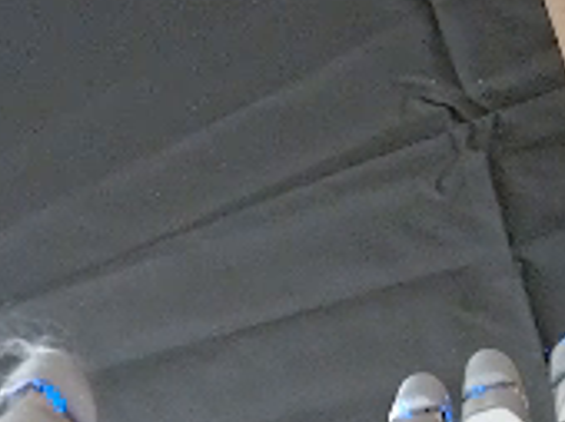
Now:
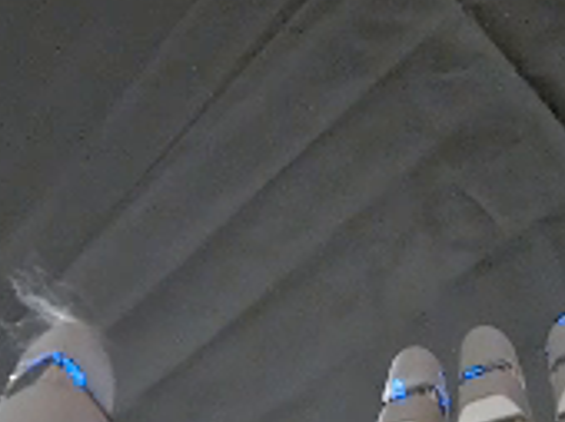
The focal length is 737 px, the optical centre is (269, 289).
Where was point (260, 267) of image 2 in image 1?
[202, 411]
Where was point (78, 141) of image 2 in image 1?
[75, 183]
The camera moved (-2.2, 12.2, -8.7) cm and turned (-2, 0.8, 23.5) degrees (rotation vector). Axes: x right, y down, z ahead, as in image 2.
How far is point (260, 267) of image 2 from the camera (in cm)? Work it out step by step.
Match in image 1: (202, 411)
Lens distortion: small, but non-square pixels can throw off triangulation
Estimated depth ≈ 78.7 cm
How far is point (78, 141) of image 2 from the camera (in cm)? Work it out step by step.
Match in image 1: (75, 183)
Lens distortion: small, but non-square pixels can throw off triangulation
Estimated depth ≈ 85.5 cm
